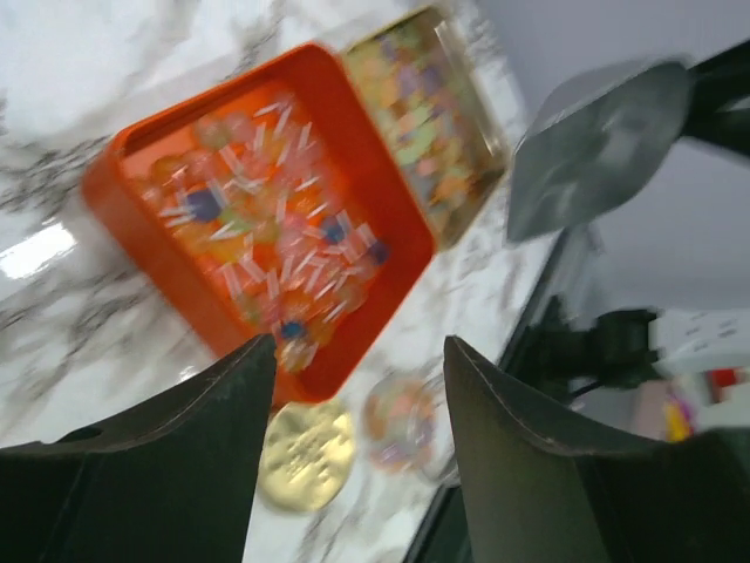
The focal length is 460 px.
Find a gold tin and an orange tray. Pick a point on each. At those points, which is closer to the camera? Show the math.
Gold tin: at (410, 70), depth ~ 46.7 cm
Orange tray: at (366, 176), depth ~ 37.3 cm
Depths: 37.3 < 46.7
Closer: orange tray
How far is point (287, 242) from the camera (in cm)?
33.1
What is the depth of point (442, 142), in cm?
48.6
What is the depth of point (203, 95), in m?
0.242
